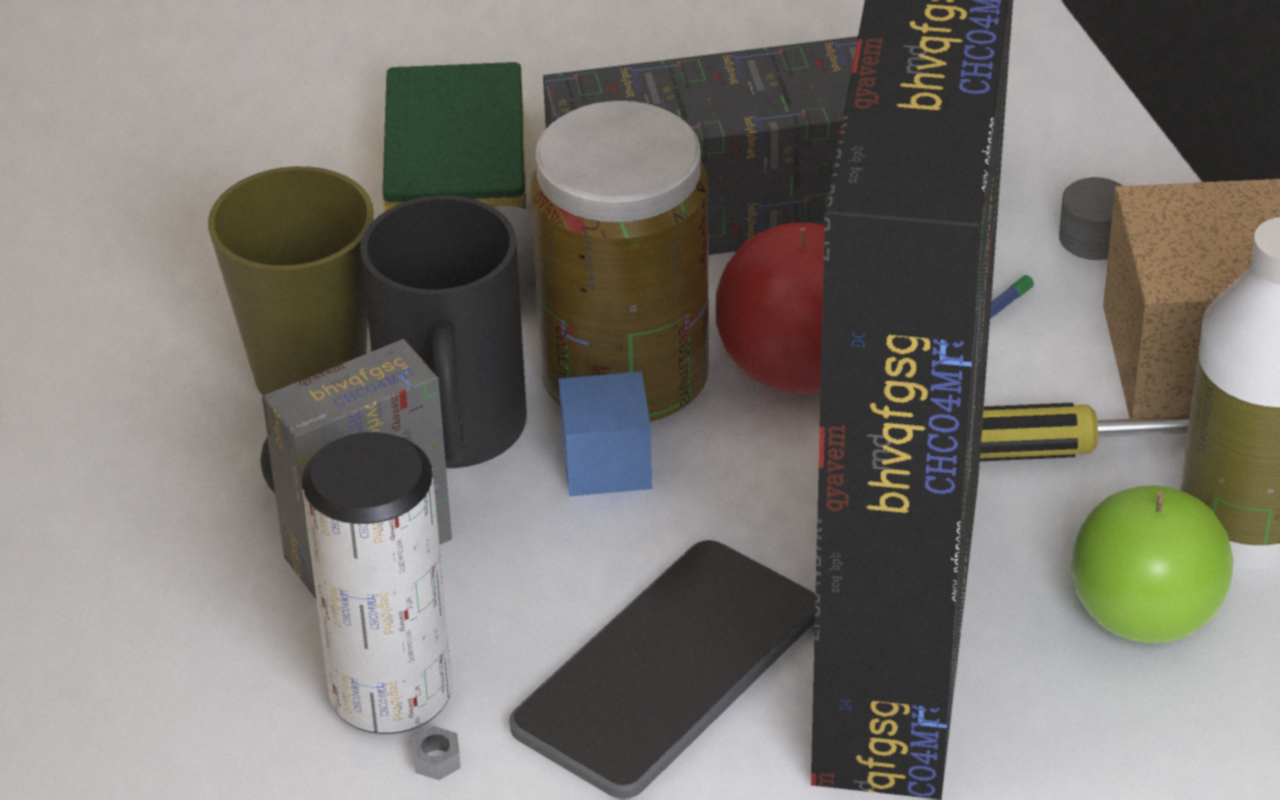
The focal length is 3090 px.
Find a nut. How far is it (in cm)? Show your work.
Position in the image: (434, 743)
Opposite edges: (433, 726), (439, 779)
Span in pixels = sqrt((439 - 433)^2 + (779 - 726)^2) = 53 px
Actual span ≈ 2.3 cm
Depth = focal length * actual span / span in pixels = 3090 * 2.3 / 53 = 134.1 cm
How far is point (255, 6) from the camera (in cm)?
172.7
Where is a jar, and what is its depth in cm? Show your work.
Position in the image: (622, 251)
Opposite edges: (618, 101), (621, 372)
Span in pixels = sqrt((621 - 618)^2 + (372 - 101)^2) = 271 px
Actual span ≈ 12.5 cm
Depth = focal length * actual span / span in pixels = 3090 * 12.5 / 271 = 142.5 cm
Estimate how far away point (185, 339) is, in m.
1.517
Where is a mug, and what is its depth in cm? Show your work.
Position in the image: (456, 319)
Opposite edges: (433, 196), (461, 467)
Span in pixels = sqrt((461 - 433)^2 + (467 - 196)^2) = 272 px
Actual span ≈ 12.7 cm
Depth = focal length * actual span / span in pixels = 3090 * 12.7 / 272 = 144.3 cm
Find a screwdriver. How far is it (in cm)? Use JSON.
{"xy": [1059, 430], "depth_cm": 142.5}
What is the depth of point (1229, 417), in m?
1.333
